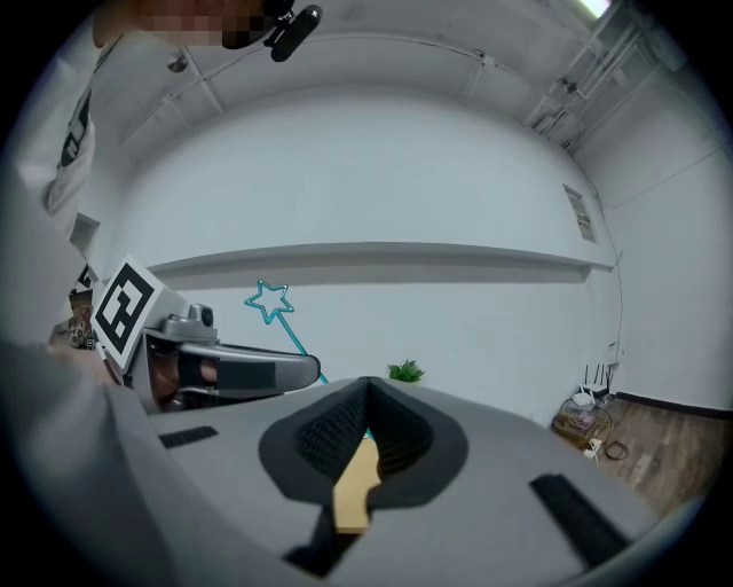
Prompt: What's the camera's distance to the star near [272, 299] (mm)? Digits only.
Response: 876

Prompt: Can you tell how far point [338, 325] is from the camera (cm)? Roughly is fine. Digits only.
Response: 87

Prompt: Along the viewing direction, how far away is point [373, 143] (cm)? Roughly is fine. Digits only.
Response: 84

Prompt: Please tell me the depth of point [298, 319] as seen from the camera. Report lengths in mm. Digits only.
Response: 868

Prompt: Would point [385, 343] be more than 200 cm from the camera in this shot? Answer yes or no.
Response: No

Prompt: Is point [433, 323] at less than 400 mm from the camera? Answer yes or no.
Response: No

